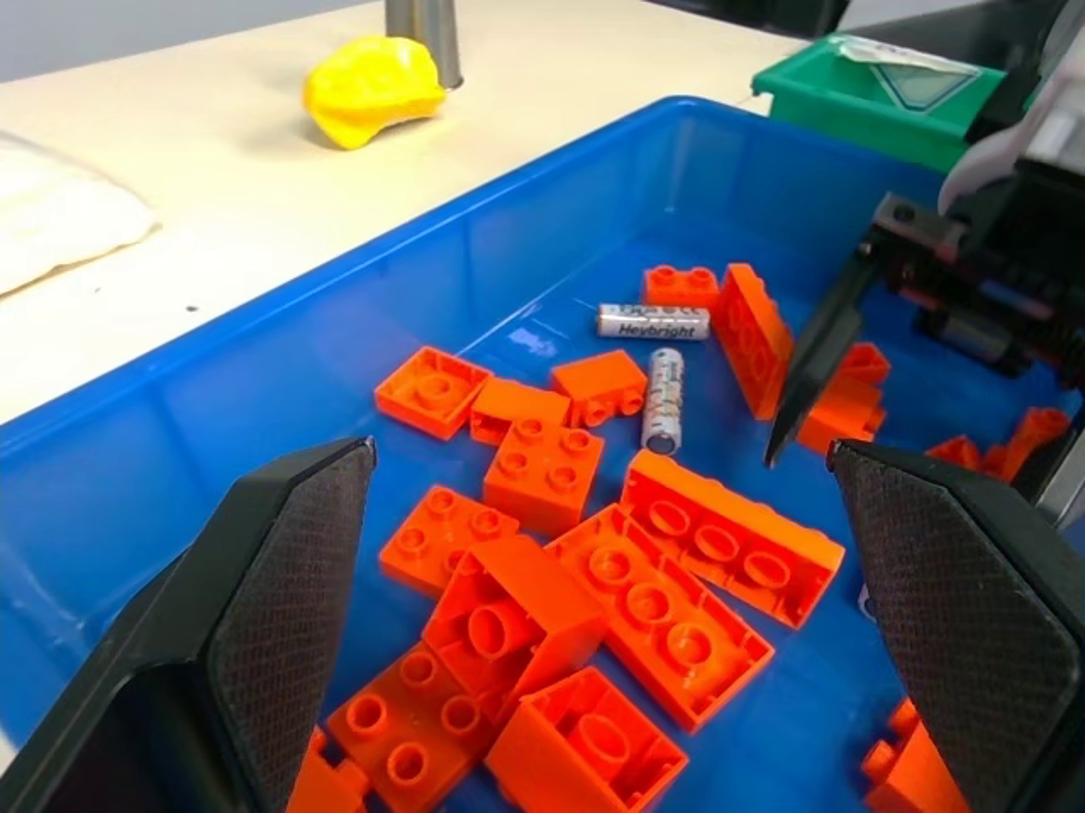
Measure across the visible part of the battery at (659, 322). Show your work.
True size ≈ 4.5 cm
Edges: (597, 319), (709, 325)
Size in the image = √((709 − 597)² + (325 − 319)²) = 112 px
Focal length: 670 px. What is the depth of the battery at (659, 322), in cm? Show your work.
Depth = focal length × true size / size in the image = 670 × 4.5 / 112 = 26.9 cm
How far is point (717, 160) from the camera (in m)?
0.337
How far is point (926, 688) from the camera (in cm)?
7.7
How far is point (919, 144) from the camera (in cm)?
30.1
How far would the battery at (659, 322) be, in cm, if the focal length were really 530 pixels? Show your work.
Depth = focal length × true size / size in the image = 530 × 4.5 / 112 = 21.3 cm
